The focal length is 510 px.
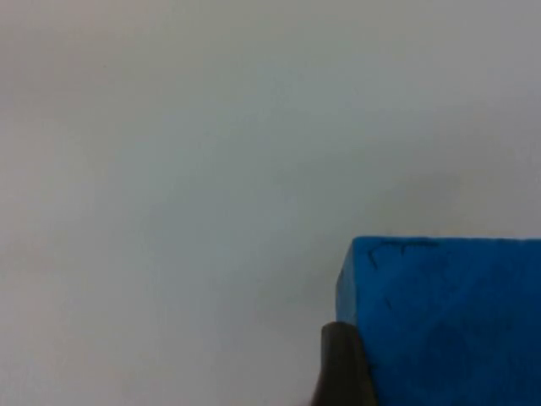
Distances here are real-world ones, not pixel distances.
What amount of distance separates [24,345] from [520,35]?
406mm

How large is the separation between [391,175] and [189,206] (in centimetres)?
13.7

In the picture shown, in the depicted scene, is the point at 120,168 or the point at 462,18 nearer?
the point at 120,168

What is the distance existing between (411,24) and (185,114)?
18.5cm

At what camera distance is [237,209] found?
13.03 inches

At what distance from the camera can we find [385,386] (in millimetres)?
106

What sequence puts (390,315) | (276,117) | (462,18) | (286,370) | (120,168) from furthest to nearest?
(462,18), (276,117), (120,168), (286,370), (390,315)

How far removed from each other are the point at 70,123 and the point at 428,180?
0.788 feet

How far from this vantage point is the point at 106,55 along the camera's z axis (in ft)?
1.167

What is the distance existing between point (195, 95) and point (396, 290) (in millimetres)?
270

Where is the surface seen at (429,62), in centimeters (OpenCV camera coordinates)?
(11.8, -11.5, 38.2)

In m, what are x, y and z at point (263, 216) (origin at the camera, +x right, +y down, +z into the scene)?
(-0.004, -0.001, 0.332)

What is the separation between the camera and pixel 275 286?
1.044 feet

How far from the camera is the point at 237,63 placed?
0.365m

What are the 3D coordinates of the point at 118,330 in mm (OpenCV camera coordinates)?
(-88, 65, 301)

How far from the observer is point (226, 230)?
326 mm

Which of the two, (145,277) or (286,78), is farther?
(286,78)

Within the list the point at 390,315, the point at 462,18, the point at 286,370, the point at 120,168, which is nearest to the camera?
the point at 390,315

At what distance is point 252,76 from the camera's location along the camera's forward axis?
0.363 metres

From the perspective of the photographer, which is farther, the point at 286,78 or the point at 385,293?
the point at 286,78

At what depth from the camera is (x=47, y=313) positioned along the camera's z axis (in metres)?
0.300

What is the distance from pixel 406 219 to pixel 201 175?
0.452 feet

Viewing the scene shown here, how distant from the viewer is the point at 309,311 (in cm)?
31.6
